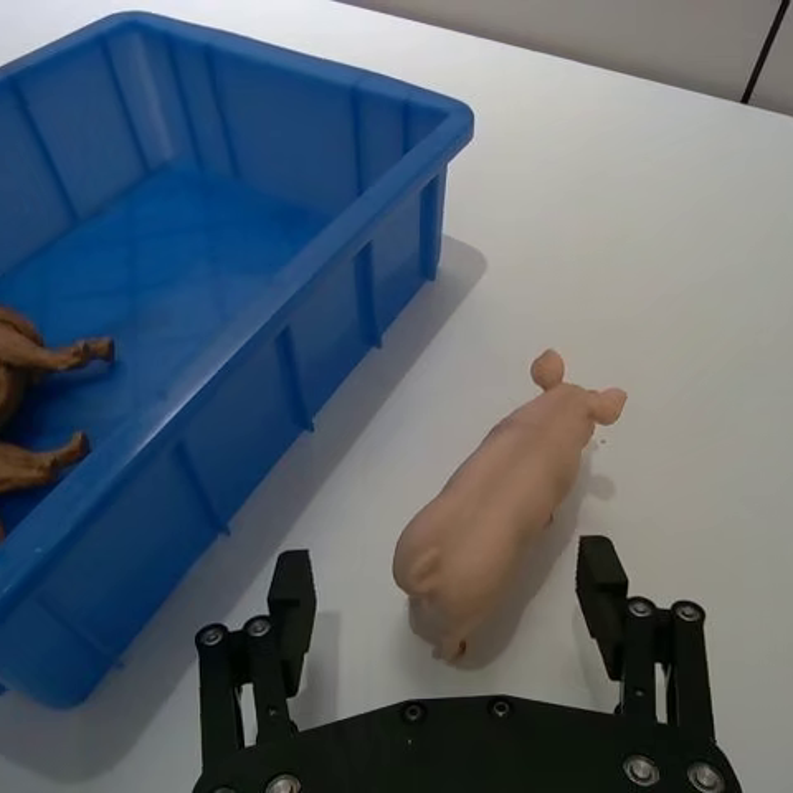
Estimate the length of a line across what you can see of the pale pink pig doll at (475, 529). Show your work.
True span ≈ 8.7 cm
Endpoints: (415, 629), (567, 381)
Span in the image = √((567 − 415)² + (629 − 381)²) = 291 px
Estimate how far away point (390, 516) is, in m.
0.214
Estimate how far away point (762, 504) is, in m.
0.222
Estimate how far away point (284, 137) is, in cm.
28.8
